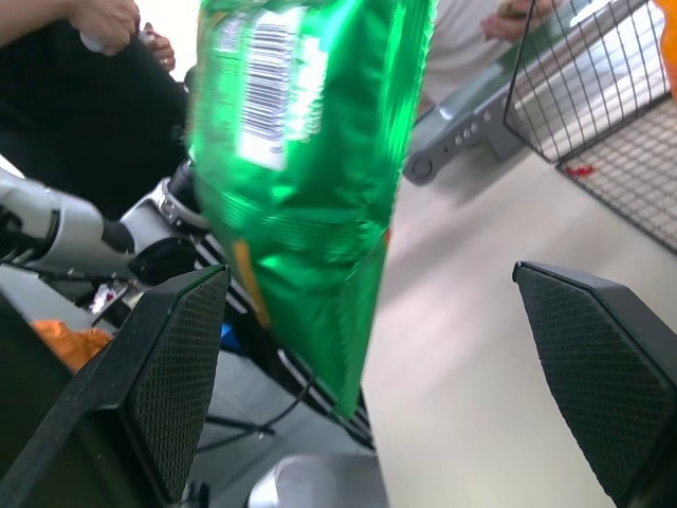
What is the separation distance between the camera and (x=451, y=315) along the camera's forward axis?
0.346m

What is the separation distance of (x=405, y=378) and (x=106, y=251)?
27.5 cm

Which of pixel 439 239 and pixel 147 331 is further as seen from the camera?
pixel 439 239

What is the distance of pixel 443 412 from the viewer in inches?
11.15

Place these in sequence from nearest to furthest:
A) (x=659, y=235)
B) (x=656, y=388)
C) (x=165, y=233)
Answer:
(x=656, y=388) → (x=659, y=235) → (x=165, y=233)

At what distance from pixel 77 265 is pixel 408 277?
0.301m

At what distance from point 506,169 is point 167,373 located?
1.513 feet

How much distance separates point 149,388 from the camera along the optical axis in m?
0.061

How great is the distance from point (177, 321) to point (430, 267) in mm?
364

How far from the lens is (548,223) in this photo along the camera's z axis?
0.355 metres

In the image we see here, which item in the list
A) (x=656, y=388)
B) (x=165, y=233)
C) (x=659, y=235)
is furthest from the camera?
(x=165, y=233)

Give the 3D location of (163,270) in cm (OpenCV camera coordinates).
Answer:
(-17.1, 1.8, 40.9)

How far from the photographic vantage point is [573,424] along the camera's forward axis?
3.18 inches

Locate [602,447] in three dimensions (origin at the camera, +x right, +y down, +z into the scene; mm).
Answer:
(46, 34, 72)

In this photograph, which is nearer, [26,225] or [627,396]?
[627,396]

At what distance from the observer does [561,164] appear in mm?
402

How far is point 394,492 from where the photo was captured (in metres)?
0.262

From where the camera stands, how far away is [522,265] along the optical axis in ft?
0.329

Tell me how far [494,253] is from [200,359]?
1.099ft

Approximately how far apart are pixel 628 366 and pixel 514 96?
45.3cm

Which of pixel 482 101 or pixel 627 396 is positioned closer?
pixel 627 396

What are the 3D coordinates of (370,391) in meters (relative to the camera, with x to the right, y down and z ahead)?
(0.028, 0.113, 0.340)

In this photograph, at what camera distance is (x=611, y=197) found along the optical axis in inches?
13.09
